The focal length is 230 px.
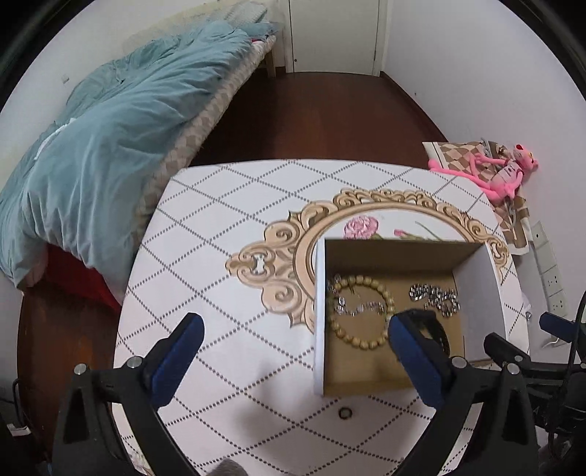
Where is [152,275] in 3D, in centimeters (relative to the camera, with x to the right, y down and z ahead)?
(-18.0, 3.4, 24.4)

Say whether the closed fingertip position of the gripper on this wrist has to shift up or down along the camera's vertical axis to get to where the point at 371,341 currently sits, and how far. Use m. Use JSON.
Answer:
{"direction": "down", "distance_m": 0.054}

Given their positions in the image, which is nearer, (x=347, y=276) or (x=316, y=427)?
(x=316, y=427)

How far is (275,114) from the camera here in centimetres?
122.6

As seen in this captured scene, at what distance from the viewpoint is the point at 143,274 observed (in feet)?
0.804

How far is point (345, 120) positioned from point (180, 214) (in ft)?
4.045

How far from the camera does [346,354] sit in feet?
0.640

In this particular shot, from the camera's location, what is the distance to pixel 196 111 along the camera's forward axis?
0.421 m

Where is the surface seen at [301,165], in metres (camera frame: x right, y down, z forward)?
(0.011, -0.126, 0.323)

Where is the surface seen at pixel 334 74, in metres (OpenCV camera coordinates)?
(0.386, -1.674, 1.655)

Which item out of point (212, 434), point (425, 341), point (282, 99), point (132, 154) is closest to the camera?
point (425, 341)

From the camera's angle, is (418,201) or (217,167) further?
(217,167)

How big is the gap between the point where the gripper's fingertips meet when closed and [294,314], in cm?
9.4

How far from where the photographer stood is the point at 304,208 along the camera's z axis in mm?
283

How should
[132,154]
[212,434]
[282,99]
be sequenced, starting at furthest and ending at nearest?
[282,99] > [132,154] > [212,434]

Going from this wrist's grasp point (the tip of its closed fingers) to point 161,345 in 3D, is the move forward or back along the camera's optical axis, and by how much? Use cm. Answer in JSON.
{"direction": "back", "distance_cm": 5.4}

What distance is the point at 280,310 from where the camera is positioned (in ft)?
0.729

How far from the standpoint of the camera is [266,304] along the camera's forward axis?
22.5cm

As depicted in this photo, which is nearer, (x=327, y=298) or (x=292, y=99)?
(x=327, y=298)

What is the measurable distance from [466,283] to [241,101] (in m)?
1.718

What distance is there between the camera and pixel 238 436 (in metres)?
0.157

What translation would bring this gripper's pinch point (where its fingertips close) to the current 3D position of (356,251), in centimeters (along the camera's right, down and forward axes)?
(5.5, -3.3, 6.3)

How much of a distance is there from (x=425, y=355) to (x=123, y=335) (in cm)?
30.4

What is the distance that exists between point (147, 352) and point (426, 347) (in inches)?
10.48

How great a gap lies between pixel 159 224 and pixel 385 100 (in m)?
1.785

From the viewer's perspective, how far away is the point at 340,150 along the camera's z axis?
102.6 cm

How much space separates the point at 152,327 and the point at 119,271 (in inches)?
4.01
